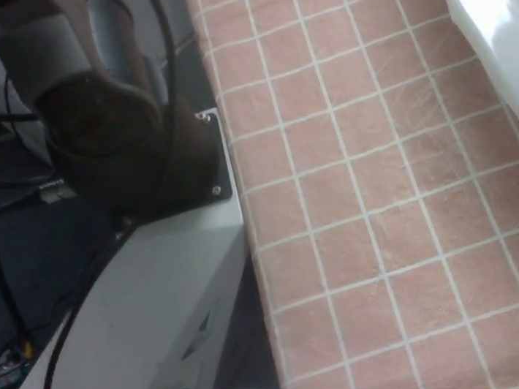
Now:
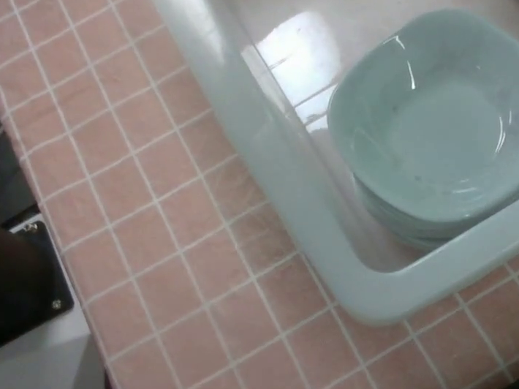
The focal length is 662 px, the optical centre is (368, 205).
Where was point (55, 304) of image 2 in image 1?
[215, 190]
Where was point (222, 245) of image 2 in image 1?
[391, 160]
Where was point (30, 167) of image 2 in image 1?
[213, 62]
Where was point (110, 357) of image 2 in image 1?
[261, 246]
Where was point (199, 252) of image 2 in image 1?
[367, 163]
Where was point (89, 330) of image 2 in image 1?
[243, 220]
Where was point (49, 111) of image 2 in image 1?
[241, 16]
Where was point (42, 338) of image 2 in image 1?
[197, 220]
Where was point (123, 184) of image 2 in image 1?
[300, 89]
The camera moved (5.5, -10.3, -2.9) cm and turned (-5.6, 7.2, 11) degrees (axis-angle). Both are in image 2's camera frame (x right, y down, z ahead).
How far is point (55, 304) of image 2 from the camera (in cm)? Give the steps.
In image 1: (215, 190)
Lens distortion: small
Without the rotation = (215, 190) rotated by (5.6, -7.2, -11) degrees = (117, 162)
Parallax in y = 162 - 304 = -142 px
Pixels from centre = 162 - 205 = -43 px
Depth = (focal length * move down - pixels from centre * move ahead) / parallax = (662 * (-10.3) - (-43) * (-2.9)) / (-142) = (-6818.6 - 124.7) / (-142) = -6943.3 / (-142) = 48.9 cm
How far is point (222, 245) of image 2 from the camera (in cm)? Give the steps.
In image 1: (391, 160)
Lens distortion: small
Without the rotation = (391, 160) rotated by (5.6, -7.2, -11) degrees = (292, 99)
Parallax in y = 99 - 245 = -146 px
Pixels from centre = 99 - 205 = -106 px
Depth = (focal length * move down - pixels from centre * move ahead) / parallax = (662 * (-10.3) - (-106) * (-2.9)) / (-146) = (-6818.6 - 307.4) / (-146) = -7126 / (-146) = 48.8 cm
